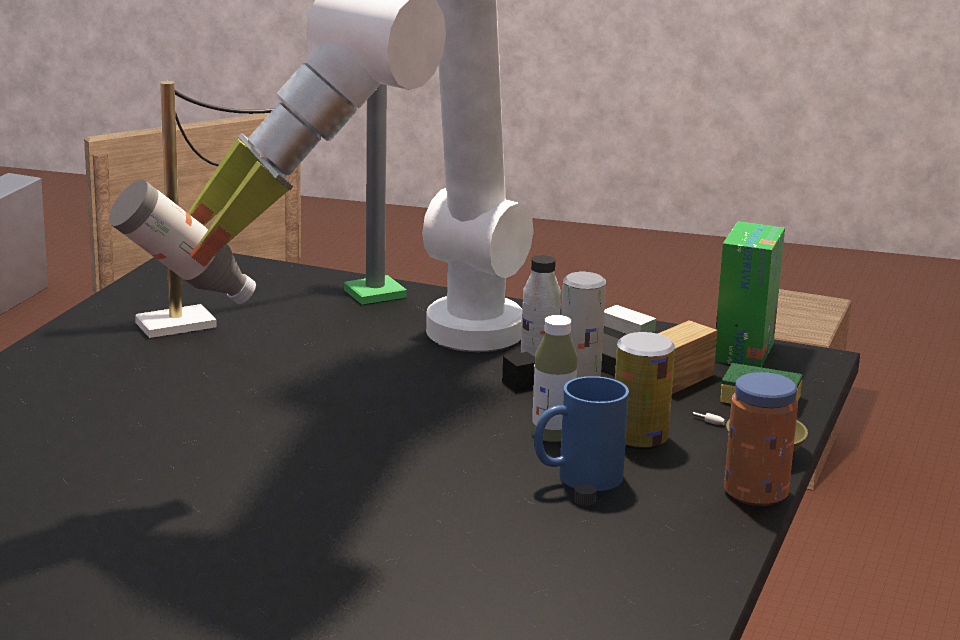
Report the depth value at the jar at pixel (761, 439).
[A] 0.62 m [B] 1.92 m [C] 3.36 m [D] 1.09 m
[B]
For this image, determine the depth of the cube at pixel (519, 371).
[A] 2.20 m [B] 1.43 m
[A]
The surface at (717, 327) is how far from the camera?
[A] 0.22 m [B] 0.48 m [C] 1.05 m [D] 2.30 m
[D]
closest to cam between the block at pixel (628, 320) and the surface at (954, 27)?
[A] the block at pixel (628, 320) [B] the surface at (954, 27)
[A]
how far apart the cube at pixel (519, 371) and the box at pixel (748, 293)
[A] 0.31 m [B] 0.21 m [C] 0.15 m
[A]
